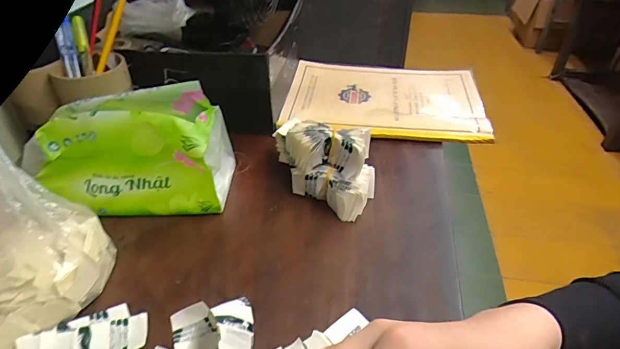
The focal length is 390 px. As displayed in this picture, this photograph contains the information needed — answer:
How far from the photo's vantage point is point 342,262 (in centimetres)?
38.2

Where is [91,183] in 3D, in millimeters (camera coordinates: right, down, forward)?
(-227, 9, 409)

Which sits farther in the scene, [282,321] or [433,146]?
[433,146]

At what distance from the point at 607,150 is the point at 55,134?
2.066 meters

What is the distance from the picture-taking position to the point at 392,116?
577 millimetres

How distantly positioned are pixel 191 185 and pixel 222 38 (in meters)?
0.299

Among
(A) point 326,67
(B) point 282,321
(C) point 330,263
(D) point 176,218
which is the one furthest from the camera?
(A) point 326,67

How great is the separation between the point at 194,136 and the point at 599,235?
1.574 m

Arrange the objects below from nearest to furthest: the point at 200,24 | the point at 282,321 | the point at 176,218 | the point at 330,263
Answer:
the point at 282,321
the point at 330,263
the point at 176,218
the point at 200,24

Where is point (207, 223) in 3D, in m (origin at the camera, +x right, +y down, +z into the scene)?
(-0.109, 0.053, 0.422)

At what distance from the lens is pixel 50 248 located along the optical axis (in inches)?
12.34

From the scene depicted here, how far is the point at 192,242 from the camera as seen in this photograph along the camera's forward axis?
15.78 inches

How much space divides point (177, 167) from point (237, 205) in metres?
0.078

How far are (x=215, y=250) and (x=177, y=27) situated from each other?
0.408 m

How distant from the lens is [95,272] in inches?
13.43

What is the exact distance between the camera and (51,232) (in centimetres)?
31.6

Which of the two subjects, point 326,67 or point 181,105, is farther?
point 326,67

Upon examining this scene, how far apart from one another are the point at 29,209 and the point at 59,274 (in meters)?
0.056

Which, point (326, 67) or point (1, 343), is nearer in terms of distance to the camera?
point (1, 343)

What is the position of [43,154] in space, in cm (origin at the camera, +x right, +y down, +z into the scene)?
(-27.1, -2.0, 40.1)

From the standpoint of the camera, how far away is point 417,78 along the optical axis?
0.668 metres

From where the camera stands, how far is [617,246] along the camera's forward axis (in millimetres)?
1409

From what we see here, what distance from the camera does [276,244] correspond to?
15.70 inches
